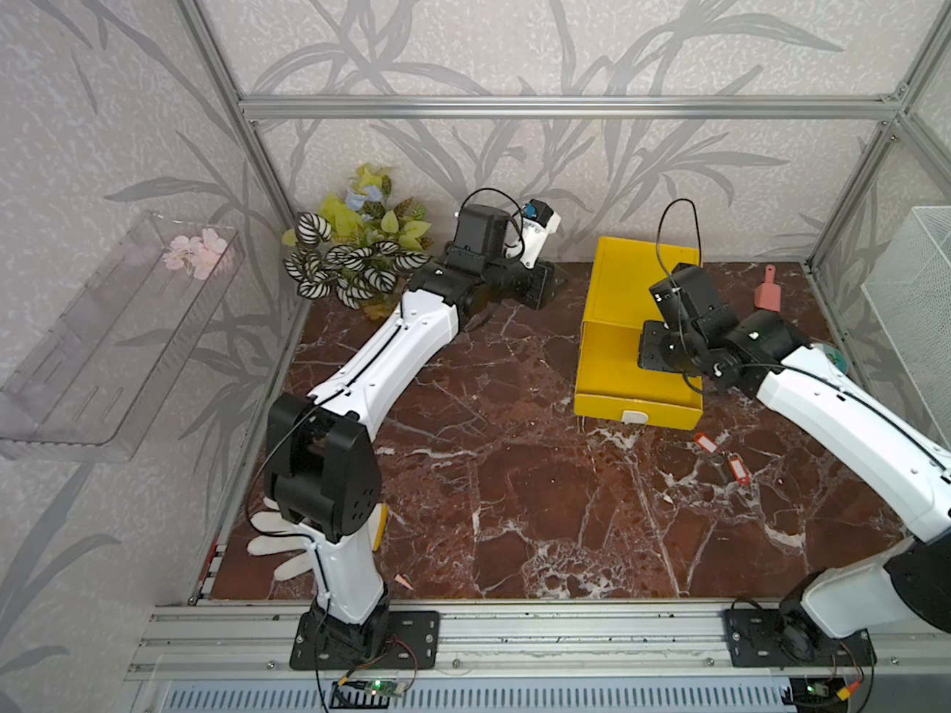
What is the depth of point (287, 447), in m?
0.480
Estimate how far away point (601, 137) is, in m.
1.035
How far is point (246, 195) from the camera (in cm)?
102.1
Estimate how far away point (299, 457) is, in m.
0.512
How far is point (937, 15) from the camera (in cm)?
85.8
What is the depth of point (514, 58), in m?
0.921
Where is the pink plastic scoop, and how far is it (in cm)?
(767, 295), 115.1 cm
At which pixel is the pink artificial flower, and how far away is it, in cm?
(201, 255), 78.2 cm
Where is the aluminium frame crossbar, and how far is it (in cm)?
(253, 110), 95.2 cm
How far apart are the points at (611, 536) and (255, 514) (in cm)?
57.9
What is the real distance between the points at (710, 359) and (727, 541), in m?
0.451
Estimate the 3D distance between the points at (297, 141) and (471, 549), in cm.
81.5
